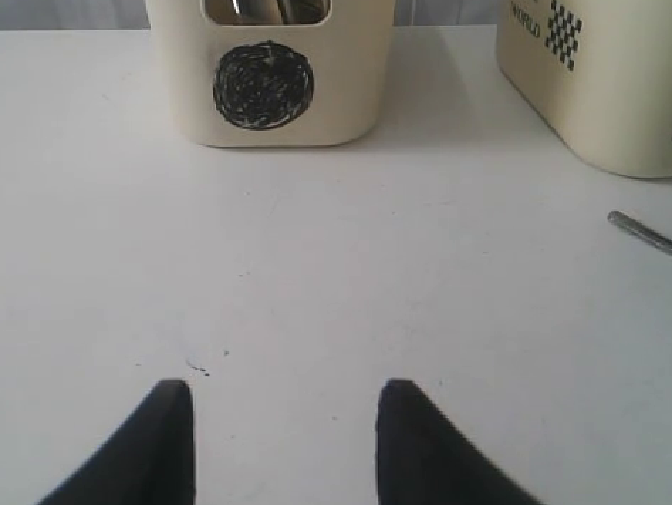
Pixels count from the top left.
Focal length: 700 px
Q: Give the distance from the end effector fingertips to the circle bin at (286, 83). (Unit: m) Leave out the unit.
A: 0.365
